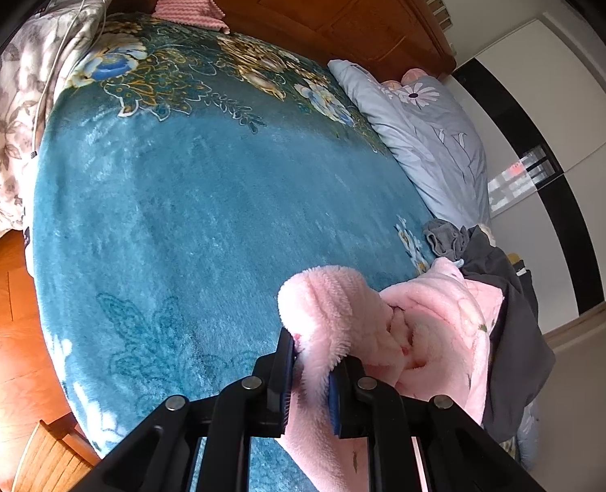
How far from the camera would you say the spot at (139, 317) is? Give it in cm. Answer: about 13.0 cm
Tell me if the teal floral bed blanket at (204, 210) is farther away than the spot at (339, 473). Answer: yes
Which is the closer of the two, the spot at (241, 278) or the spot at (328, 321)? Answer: the spot at (328, 321)
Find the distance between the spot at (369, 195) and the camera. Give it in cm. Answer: about 42.4 cm
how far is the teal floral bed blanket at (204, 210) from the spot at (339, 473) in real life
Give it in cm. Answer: about 20.5 cm
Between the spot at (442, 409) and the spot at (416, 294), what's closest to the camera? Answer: the spot at (442, 409)
